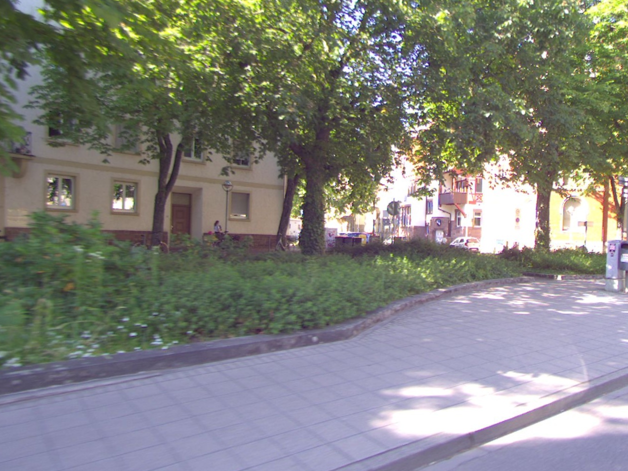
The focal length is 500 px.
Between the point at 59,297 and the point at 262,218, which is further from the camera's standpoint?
the point at 262,218

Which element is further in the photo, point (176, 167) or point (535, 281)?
point (176, 167)

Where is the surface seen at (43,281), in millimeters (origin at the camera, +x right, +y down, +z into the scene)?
(-3113, 514, 6075)

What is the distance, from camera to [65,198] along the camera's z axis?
24753 mm

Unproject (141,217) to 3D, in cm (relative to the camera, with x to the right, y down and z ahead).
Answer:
(-890, -88, 2685)

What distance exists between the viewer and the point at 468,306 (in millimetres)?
8522

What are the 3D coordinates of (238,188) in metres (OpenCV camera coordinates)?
(-4.48, -2.69, 30.43)

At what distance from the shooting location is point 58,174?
24035 mm

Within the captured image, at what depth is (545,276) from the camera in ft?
50.5

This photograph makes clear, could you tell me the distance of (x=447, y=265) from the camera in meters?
11.9

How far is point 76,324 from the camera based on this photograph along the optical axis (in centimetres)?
553

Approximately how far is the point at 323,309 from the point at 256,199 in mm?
25319

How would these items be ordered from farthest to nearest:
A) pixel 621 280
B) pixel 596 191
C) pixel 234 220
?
pixel 596 191 > pixel 234 220 > pixel 621 280

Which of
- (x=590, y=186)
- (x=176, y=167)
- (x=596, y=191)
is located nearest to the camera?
(x=176, y=167)

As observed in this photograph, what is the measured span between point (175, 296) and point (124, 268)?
1224 millimetres

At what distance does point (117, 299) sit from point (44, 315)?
1.02m

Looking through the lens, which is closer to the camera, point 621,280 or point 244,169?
point 621,280

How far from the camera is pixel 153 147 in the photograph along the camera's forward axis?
2713 cm

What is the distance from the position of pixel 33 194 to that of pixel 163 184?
553 cm

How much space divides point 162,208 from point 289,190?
22.5ft

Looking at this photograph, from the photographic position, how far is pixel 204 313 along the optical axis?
5.63 m

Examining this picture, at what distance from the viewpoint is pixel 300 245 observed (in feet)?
49.6

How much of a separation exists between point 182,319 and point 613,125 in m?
18.9
